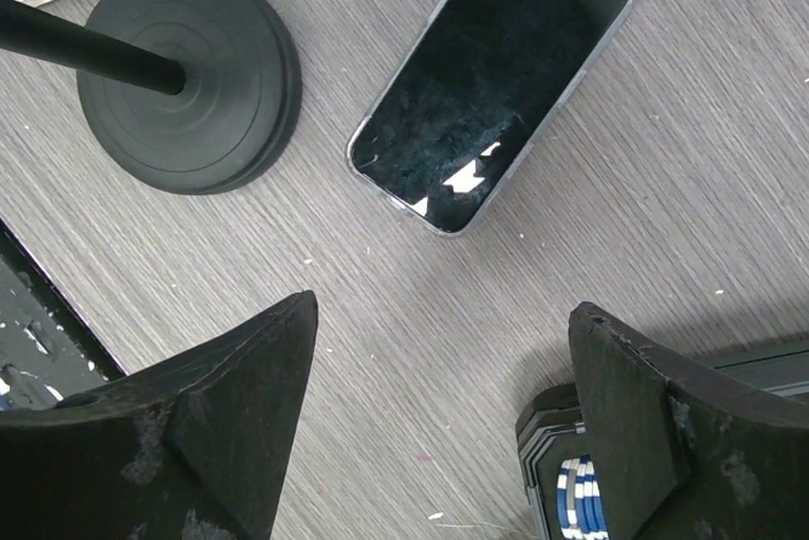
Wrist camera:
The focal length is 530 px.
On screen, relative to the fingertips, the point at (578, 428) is lower.
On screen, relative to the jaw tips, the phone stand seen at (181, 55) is higher.
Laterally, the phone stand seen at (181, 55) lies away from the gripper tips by 12.7 cm to the left.
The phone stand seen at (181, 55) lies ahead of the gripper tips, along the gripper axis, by 15.0 cm.
